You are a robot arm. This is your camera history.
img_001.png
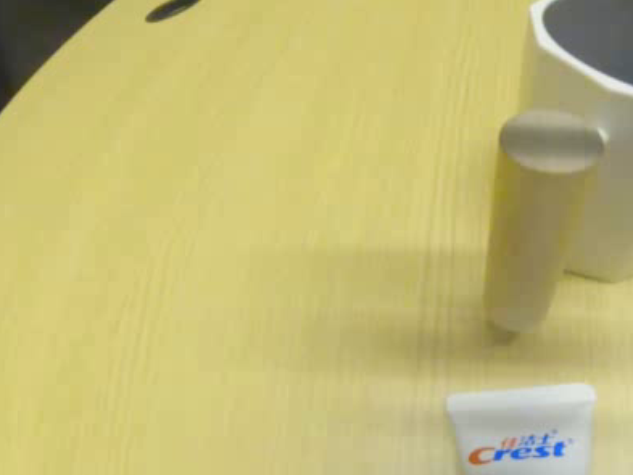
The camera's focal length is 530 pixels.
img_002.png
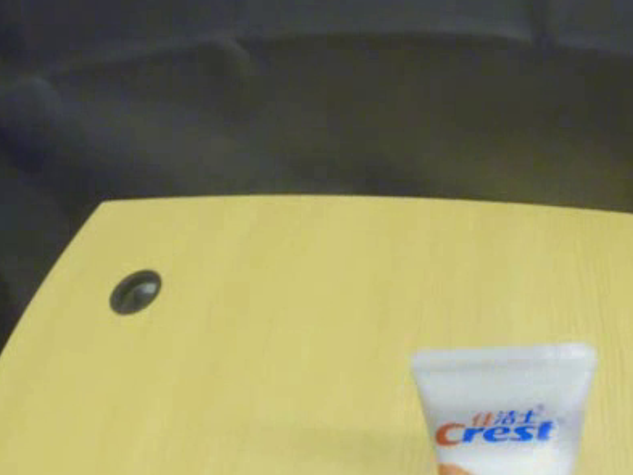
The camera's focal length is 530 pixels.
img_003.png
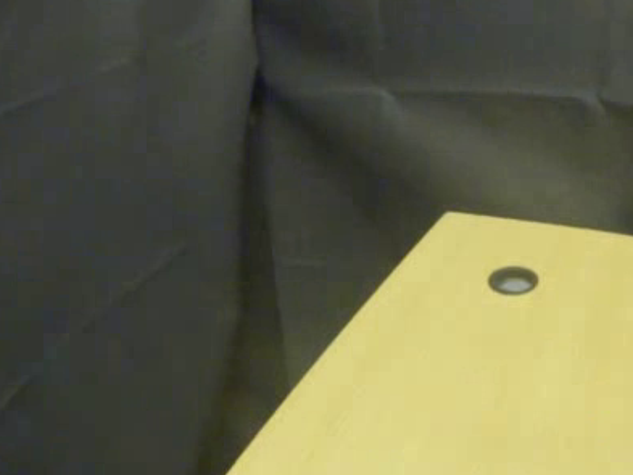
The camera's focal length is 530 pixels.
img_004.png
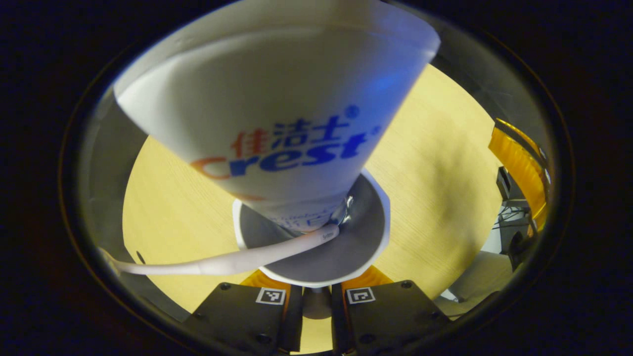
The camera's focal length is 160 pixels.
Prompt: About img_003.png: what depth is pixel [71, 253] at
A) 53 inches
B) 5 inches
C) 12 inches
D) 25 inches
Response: D) 25 inches

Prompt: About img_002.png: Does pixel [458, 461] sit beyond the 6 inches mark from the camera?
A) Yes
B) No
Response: B) No

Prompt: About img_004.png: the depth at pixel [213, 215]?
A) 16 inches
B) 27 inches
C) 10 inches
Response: C) 10 inches

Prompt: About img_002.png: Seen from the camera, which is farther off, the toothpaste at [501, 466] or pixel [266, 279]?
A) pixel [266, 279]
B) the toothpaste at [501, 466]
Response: A) pixel [266, 279]

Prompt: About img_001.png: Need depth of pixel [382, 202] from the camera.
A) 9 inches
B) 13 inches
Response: A) 9 inches

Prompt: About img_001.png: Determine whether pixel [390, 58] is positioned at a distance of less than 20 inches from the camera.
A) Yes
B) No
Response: A) Yes

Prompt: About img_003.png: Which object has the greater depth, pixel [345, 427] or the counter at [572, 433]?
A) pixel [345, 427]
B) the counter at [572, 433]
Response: A) pixel [345, 427]

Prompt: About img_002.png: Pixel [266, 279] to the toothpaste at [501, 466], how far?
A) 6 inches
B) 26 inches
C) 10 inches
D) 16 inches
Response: D) 16 inches

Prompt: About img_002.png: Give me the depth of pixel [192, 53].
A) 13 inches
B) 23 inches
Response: B) 23 inches

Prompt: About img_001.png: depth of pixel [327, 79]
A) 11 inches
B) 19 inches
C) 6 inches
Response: A) 11 inches

